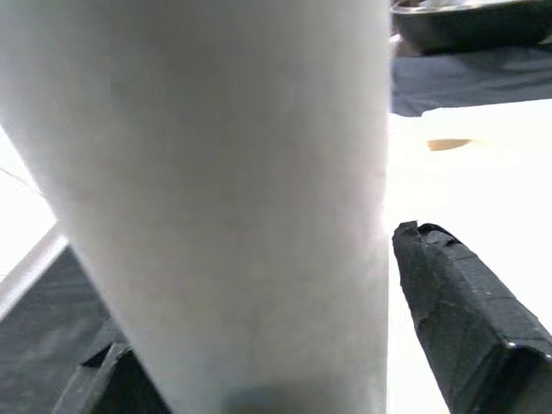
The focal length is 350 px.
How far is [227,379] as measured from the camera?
5.8 cm

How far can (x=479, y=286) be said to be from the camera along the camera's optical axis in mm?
63

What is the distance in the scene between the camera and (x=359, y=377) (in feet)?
0.215

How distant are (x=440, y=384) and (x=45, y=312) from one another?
0.937ft

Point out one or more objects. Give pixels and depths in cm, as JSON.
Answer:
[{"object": "leg", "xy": [224, 189], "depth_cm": 4.8}]

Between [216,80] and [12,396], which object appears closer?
[216,80]

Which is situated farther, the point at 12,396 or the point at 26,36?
the point at 12,396

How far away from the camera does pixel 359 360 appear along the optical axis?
2.49 inches

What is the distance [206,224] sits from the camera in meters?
0.050

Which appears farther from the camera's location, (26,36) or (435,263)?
(435,263)

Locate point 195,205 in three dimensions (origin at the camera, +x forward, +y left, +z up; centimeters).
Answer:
(4.8, 1.1, -0.1)

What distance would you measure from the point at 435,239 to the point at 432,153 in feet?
0.599

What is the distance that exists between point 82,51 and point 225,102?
0.017m

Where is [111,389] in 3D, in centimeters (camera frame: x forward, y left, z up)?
(5.8, 2.8, -3.2)

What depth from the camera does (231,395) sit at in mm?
58

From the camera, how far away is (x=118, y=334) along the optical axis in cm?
6.3

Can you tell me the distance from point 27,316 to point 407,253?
11.52 inches

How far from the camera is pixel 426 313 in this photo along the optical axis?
7.7 cm
